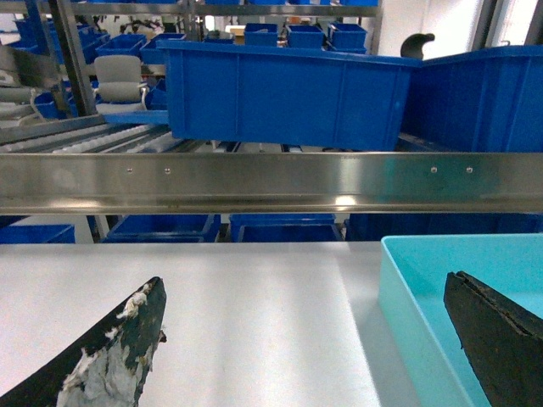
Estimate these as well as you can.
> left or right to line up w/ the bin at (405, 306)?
right
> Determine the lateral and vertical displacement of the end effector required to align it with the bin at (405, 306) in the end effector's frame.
13.4 cm to the right; 21.0 cm down
